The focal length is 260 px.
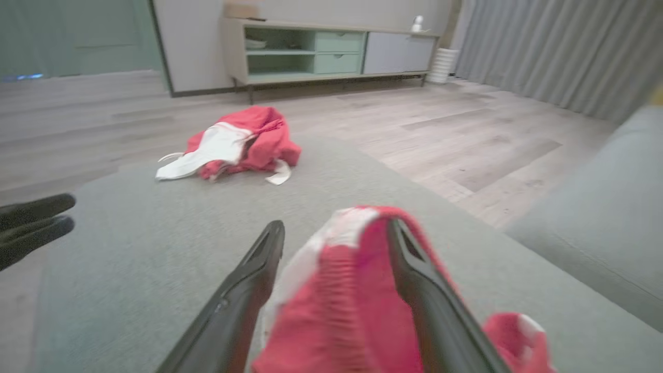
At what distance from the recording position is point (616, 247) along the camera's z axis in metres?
0.36

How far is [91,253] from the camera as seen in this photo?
10.50 inches

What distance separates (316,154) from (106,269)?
335mm

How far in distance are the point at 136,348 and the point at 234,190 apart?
20.6 centimetres

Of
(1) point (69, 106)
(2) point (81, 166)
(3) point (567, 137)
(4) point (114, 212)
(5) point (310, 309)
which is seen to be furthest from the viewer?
(3) point (567, 137)

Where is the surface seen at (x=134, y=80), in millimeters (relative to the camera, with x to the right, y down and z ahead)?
(-1748, -1127, 2197)

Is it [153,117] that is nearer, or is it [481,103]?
[153,117]

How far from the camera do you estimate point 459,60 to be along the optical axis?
3.36 metres

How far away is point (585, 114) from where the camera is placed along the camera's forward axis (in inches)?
98.53

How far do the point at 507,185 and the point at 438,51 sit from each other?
86.76 inches

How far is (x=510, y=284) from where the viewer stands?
250mm

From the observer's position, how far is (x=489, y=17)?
115.50 inches

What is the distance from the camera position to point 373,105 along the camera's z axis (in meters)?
2.06

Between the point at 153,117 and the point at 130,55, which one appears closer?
the point at 153,117

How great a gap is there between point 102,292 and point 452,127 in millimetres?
1991

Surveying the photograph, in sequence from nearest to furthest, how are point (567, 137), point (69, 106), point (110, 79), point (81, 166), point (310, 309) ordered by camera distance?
point (310, 309), point (81, 166), point (69, 106), point (567, 137), point (110, 79)

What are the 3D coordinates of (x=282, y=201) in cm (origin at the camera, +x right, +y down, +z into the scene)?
(-6.5, -0.7, 33.1)

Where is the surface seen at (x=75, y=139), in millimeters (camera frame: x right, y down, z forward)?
(-1311, -348, 1251)

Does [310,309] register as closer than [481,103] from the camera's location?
Yes

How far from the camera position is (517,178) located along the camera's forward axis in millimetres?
1257

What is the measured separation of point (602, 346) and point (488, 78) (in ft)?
12.64

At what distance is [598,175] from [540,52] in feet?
10.28

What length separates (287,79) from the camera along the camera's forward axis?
73.18 inches
